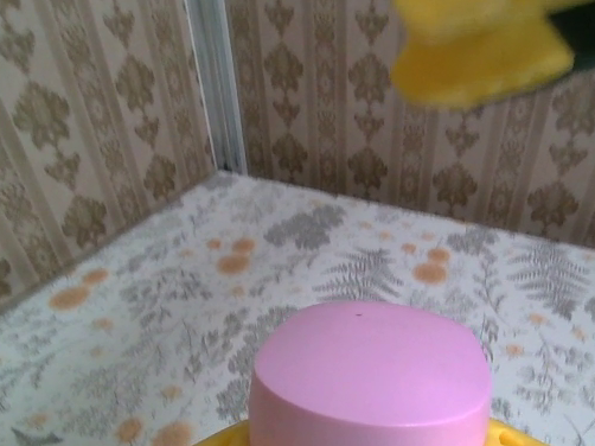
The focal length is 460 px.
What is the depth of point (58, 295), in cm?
51.3
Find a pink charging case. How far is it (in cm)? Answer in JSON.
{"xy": [371, 393], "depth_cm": 6.4}
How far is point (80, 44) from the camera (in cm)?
53.5
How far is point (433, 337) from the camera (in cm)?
8.0
